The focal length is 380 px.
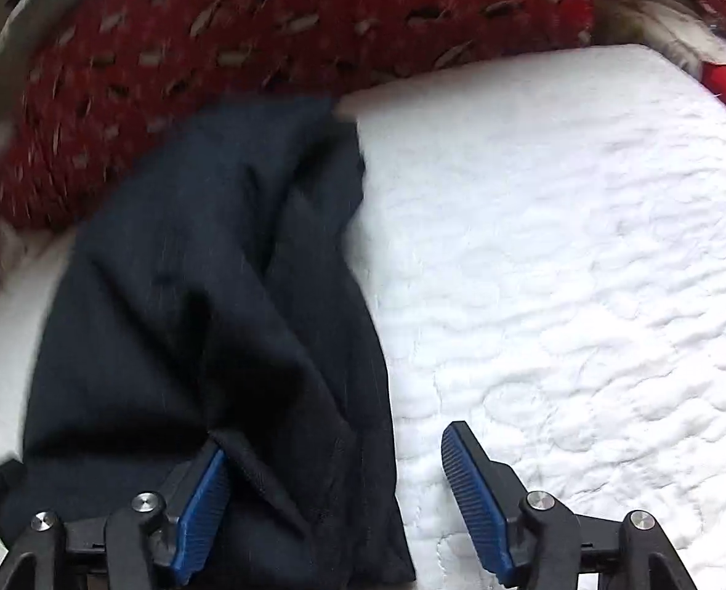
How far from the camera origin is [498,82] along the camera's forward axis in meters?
0.284

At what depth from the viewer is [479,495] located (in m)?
0.077

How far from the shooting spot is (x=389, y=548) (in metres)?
0.096

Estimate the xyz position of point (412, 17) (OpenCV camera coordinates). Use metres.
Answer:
(0.058, -0.293, 0.317)

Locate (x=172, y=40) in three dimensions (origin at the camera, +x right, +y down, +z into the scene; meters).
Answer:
(-0.202, -0.288, 0.307)

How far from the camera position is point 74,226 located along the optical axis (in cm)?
45.5

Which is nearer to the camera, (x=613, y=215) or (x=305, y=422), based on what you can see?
(x=305, y=422)

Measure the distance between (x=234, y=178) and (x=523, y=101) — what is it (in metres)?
0.241

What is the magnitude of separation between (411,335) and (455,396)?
34 mm

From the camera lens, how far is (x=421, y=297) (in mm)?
170

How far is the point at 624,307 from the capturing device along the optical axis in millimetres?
131

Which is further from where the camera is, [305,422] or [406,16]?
[406,16]

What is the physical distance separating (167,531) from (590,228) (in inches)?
7.92

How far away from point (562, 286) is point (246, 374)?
13.2 centimetres

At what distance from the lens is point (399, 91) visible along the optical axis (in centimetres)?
32.6

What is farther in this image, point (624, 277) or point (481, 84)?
point (481, 84)

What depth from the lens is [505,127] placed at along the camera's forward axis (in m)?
0.233
